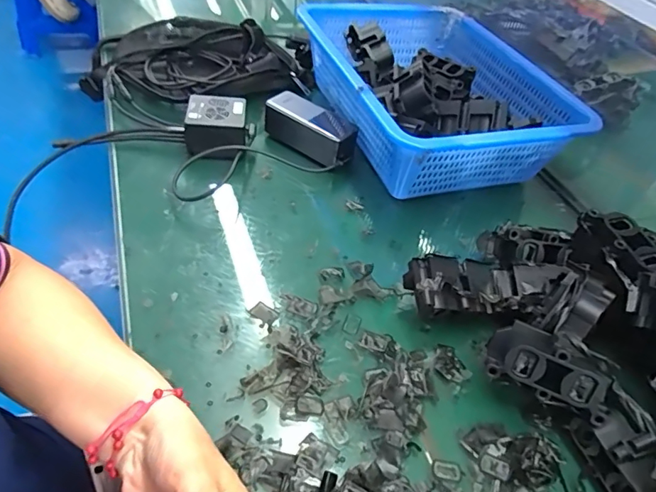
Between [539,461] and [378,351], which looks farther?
[378,351]

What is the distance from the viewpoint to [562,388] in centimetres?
37.9

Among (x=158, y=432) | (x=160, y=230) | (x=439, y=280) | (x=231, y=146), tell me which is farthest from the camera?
(x=231, y=146)

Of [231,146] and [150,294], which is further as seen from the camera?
[231,146]

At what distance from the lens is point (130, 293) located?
46.0 centimetres

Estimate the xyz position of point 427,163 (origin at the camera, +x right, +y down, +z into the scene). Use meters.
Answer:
(0.117, -0.097, 0.548)

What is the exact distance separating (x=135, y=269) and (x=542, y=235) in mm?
442

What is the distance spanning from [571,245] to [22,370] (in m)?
0.52

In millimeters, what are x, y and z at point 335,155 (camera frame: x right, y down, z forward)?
(10, -122, 627)

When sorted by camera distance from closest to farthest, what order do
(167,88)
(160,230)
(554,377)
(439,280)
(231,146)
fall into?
(554,377) < (439,280) < (160,230) < (231,146) < (167,88)

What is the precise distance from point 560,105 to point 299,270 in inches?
17.38

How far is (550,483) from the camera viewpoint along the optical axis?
1.224ft

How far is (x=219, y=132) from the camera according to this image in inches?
23.57

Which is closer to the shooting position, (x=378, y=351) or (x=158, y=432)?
(x=158, y=432)

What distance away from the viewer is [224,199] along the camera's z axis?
1.61 metres

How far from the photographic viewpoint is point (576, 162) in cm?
93.5

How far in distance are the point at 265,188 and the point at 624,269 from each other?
0.41m

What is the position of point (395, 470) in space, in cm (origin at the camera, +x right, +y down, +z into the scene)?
(5.4, 18.0, 36.9)

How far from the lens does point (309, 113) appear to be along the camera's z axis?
2.170 ft

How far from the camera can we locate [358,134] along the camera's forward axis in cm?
66.2

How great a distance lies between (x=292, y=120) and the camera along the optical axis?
640 mm

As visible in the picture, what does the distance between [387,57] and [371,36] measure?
0.135 ft

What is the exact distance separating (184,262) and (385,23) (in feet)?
1.85
